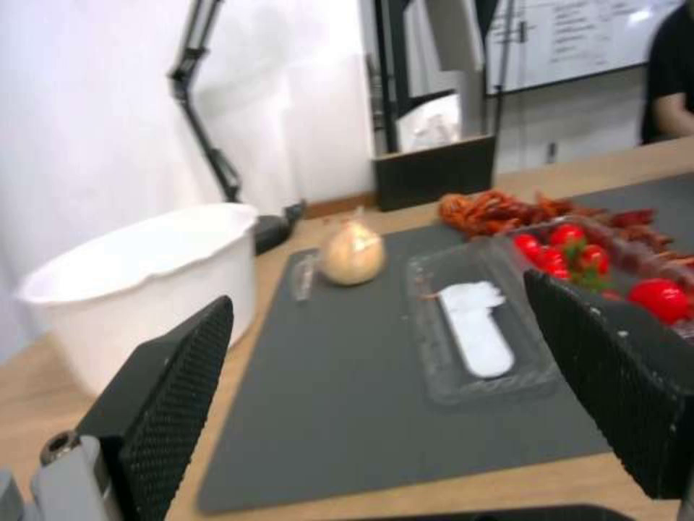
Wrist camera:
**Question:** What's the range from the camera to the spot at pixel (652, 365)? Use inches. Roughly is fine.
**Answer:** 3 in

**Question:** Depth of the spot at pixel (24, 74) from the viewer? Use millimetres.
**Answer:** 761 mm

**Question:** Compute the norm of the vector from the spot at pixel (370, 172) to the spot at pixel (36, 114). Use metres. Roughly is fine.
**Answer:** 0.76 m

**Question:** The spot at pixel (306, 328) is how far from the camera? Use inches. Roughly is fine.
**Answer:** 15 in

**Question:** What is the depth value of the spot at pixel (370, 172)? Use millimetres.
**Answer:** 744 mm

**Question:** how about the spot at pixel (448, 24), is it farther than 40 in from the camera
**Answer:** Yes

